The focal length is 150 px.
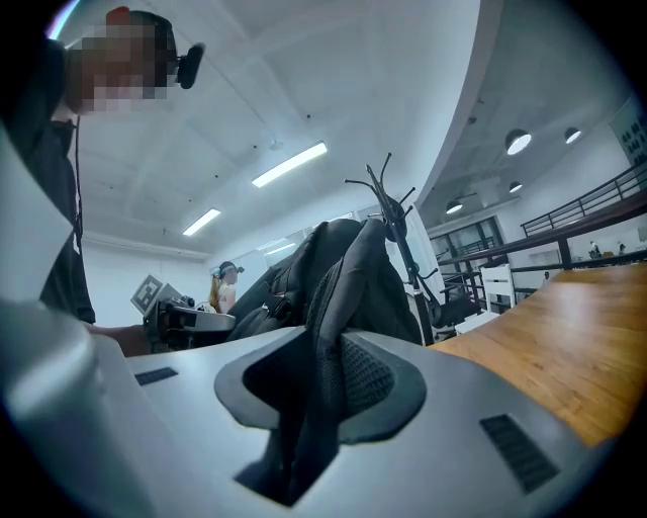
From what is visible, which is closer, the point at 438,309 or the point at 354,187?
the point at 438,309

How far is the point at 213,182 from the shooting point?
2.578 m

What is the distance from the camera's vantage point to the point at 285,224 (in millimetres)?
3266

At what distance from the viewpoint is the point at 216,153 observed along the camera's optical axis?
6.672 feet

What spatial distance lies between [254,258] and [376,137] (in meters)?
3.602

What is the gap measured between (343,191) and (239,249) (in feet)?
9.395

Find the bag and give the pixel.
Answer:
[303,273]

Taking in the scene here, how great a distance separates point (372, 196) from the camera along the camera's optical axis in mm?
2701

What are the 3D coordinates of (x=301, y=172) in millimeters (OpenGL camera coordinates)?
(-454, 1611, -2768)

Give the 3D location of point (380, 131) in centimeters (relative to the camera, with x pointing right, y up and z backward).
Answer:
(99.7, 222.1, -221.6)

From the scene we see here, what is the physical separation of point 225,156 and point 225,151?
0.103m

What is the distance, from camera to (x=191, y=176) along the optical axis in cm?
222.0

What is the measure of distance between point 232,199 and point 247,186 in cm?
54.9

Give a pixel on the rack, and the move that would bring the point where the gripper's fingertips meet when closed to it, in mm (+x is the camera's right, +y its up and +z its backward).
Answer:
[395,217], offset (360, 242, -606)

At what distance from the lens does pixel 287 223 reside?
3250mm

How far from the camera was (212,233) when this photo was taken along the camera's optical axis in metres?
3.772

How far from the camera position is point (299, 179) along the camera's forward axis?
9.534 ft

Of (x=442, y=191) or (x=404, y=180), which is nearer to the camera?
(x=404, y=180)

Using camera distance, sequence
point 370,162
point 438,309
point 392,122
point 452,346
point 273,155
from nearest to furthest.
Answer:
point 452,346, point 438,309, point 392,122, point 273,155, point 370,162
